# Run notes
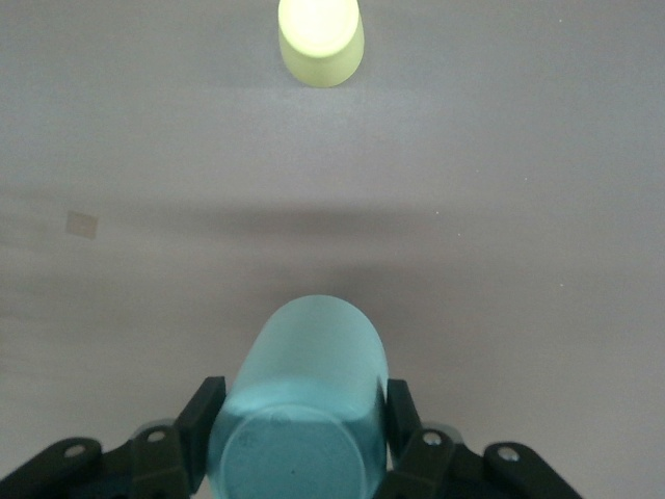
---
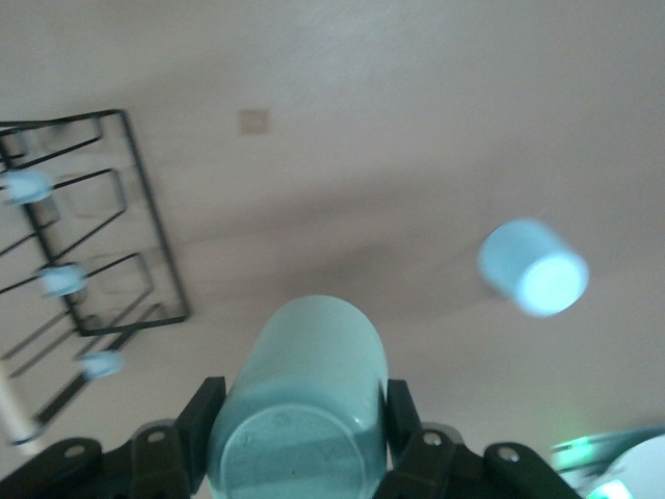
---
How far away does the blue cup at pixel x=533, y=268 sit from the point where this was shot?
347 millimeters
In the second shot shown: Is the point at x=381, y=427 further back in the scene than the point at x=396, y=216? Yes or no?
no
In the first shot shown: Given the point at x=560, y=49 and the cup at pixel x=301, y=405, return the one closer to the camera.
the cup at pixel x=301, y=405
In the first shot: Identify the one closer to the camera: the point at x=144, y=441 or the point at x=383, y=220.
the point at x=144, y=441
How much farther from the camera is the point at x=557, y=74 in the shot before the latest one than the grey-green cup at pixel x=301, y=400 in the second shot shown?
248 millimeters
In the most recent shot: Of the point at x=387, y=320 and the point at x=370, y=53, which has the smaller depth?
the point at x=370, y=53
